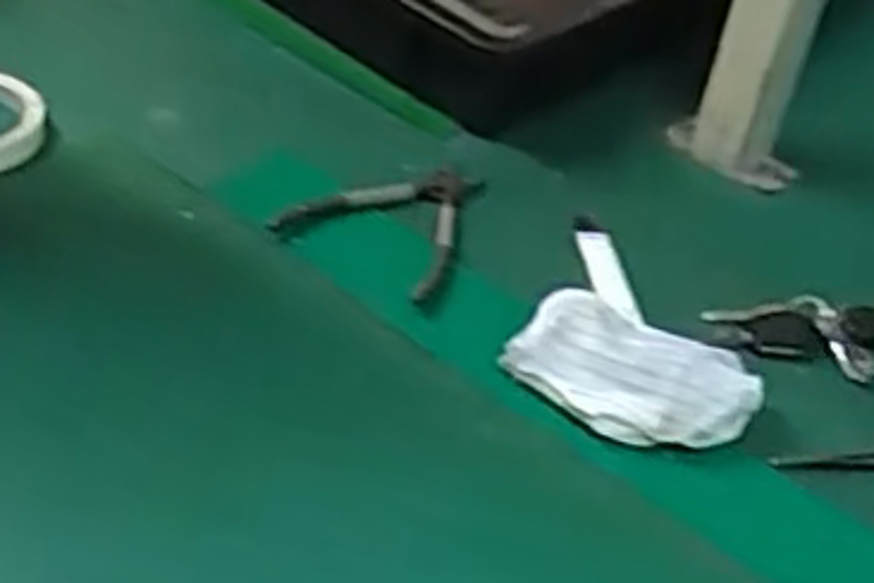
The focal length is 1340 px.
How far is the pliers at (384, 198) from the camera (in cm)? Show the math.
Edge pixels: (272, 217), (438, 300)
Actual span parallel to the image plane ≈ 11.1 cm
Apparent span = √((438 − 272)² + (300 − 217)²) = 186 px
Distance from the camera = focal length × actual span ÷ apparent span = 1340 × 11.1 ÷ 186 = 80.0 cm
